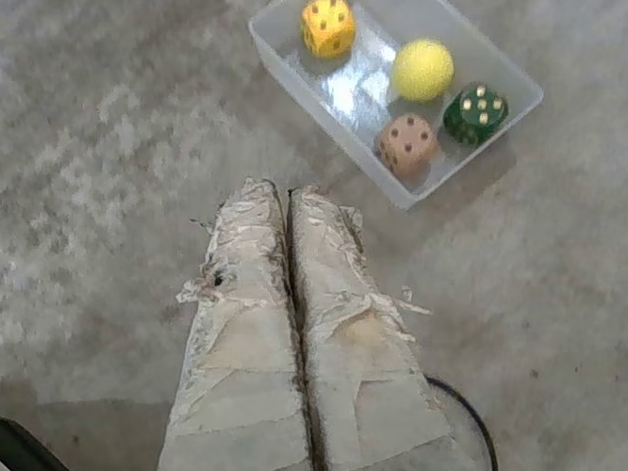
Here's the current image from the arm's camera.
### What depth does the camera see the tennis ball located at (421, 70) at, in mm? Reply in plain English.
Along the camera's viewing axis, the tennis ball located at (421, 70) is 642 millimetres out.

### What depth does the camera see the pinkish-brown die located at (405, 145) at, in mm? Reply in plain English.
Along the camera's viewing axis, the pinkish-brown die located at (405, 145) is 631 millimetres out.

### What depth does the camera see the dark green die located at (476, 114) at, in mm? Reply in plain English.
Along the camera's viewing axis, the dark green die located at (476, 114) is 631 millimetres out.

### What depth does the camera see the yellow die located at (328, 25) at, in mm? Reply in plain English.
Along the camera's viewing axis, the yellow die located at (328, 25) is 669 millimetres out.

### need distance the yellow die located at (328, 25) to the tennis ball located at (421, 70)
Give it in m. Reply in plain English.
Taking depth into account, the yellow die located at (328, 25) and the tennis ball located at (421, 70) are 0.11 metres apart.

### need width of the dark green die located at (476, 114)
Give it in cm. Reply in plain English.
The dark green die located at (476, 114) has a width of 6 centimetres.

